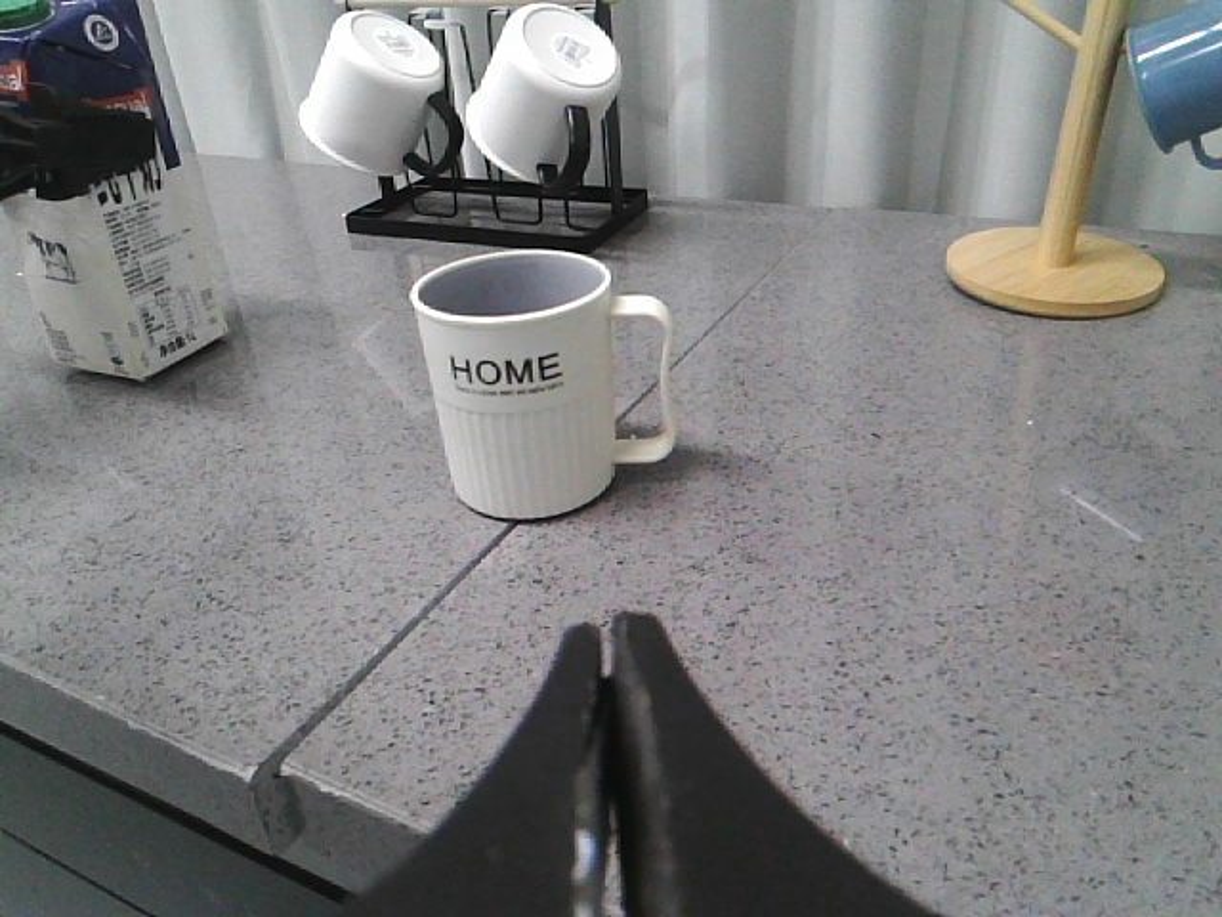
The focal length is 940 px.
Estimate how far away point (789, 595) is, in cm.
35.4
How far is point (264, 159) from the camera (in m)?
1.053
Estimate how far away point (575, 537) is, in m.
0.392
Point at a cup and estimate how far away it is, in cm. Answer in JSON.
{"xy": [516, 323], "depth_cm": 35.6}
